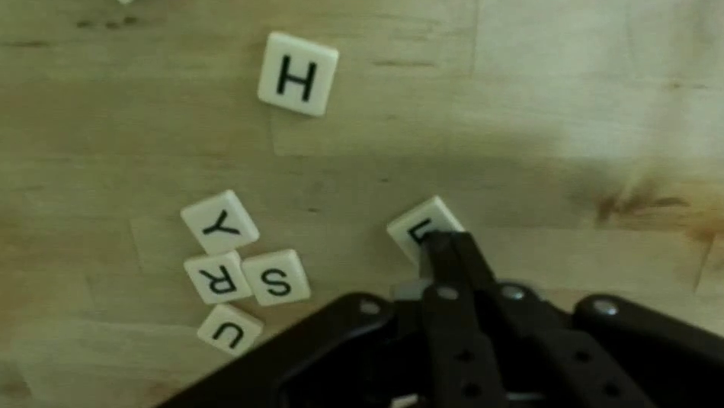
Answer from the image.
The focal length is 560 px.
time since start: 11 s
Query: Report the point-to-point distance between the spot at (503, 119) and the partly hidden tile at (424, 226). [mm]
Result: 40 millimeters
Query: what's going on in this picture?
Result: a black gripper is reaching over a wooden surface with several pale letter tiles scattered on it, including h, y, r, s and u.
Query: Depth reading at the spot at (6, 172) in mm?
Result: 175 millimeters
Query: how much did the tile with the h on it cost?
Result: i can't tell what it cost from a photo.
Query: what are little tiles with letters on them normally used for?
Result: they're normally used for spelling out words in a word game.
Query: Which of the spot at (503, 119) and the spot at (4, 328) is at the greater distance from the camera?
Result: The spot at (4, 328)
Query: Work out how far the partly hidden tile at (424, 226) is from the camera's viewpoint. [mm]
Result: 174 millimeters
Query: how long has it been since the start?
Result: it's been 11 seconds since the start.
